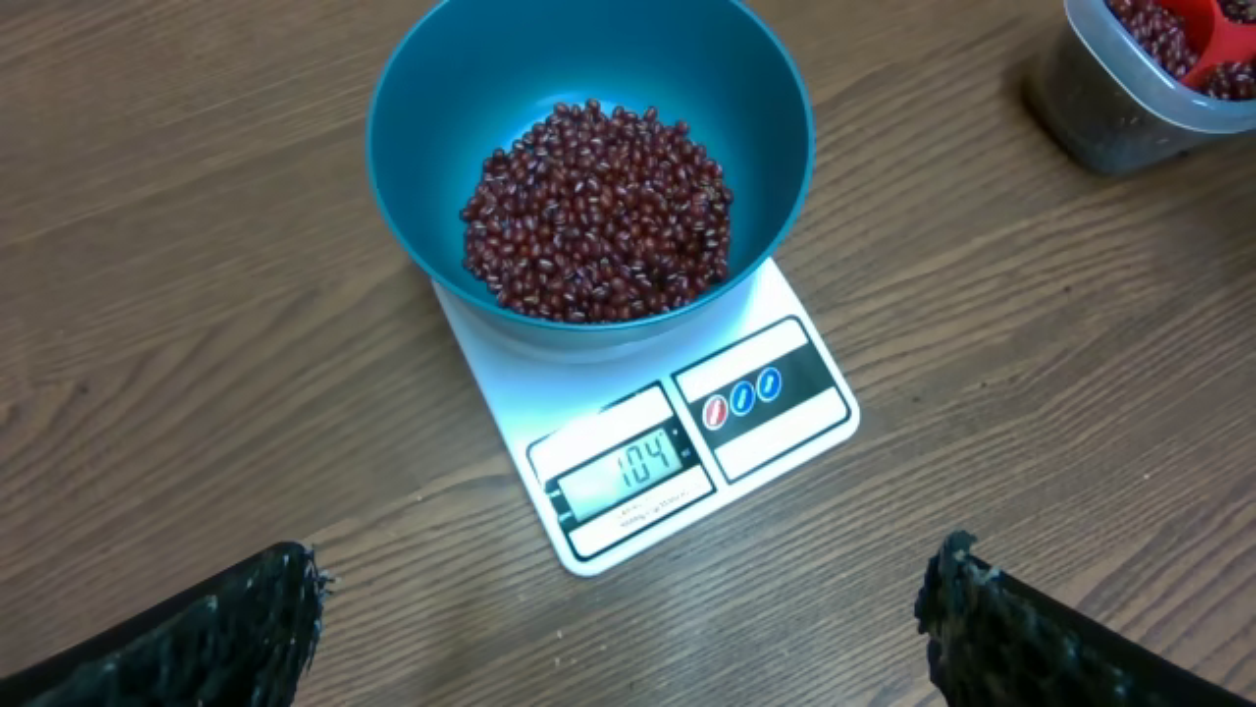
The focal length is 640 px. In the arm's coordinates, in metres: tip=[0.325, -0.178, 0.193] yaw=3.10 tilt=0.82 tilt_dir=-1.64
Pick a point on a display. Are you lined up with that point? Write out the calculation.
Display: pixel (642, 462)
Where the gripper would land if lowered vertically: (613, 590)
Offset right in the picture ≈ 0.013 m
Offset up in the picture ≈ 0.054 m
Picture right, in the arm's axes = (cos(yaw), sin(yaw)) = (cos(3.10), sin(3.10)) = (-0.999, 0.042)
Picture up, in the arm's axes = (-sin(yaw), cos(yaw)) = (-0.042, -0.999)
Move = offset right × picture right + offset up × picture up = 0.013 × (-0.999, 0.042) + 0.054 × (-0.042, -0.999) = (-0.015, -0.053) m
New position = tip + move = (0.325, -0.178) + (-0.015, -0.053) = (0.310, -0.231) m
Length of the move = √((-0.015)² + (-0.053)²) = 0.055 m
Lined up (within 0.02 m)? 0.055 ≥ 0.02, so no
